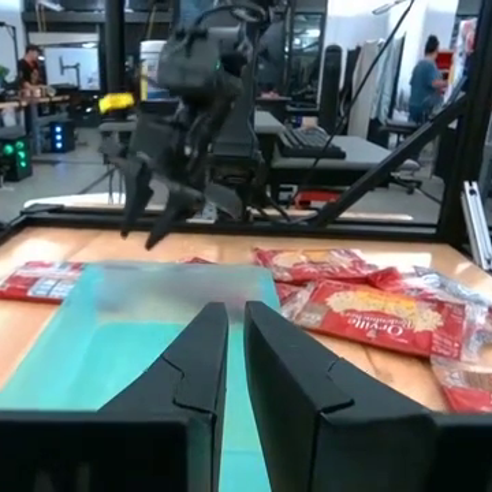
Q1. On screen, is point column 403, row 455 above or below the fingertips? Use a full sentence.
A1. In the camera image, point column 403, row 455 is below the fingertips.

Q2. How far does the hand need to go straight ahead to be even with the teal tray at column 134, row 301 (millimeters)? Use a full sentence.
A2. The along-axis distance from the fingertips to the teal tray at column 134, row 301 works out to 347 mm.

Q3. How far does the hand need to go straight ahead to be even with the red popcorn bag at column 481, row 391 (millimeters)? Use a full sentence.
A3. The along-axis distance from the fingertips to the red popcorn bag at column 481, row 391 works out to 199 mm.

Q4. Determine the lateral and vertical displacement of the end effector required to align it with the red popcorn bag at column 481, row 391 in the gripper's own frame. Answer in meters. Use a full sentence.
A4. To center the red popcorn bag at column 481, row 391 on the tool axis, the gripper moves 0.221 m to the right and 0.173 m down.

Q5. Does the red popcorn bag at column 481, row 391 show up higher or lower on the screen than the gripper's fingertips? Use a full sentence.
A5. In the shot, the red popcorn bag at column 481, row 391 appears lower than the gripper's fingertips.

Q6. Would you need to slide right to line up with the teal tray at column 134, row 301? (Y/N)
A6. N

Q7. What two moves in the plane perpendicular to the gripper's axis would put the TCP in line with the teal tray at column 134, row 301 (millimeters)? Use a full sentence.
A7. To center the teal tray at column 134, row 301 on the tool axis, the gripper moves 79 mm to the left and 166 mm down.

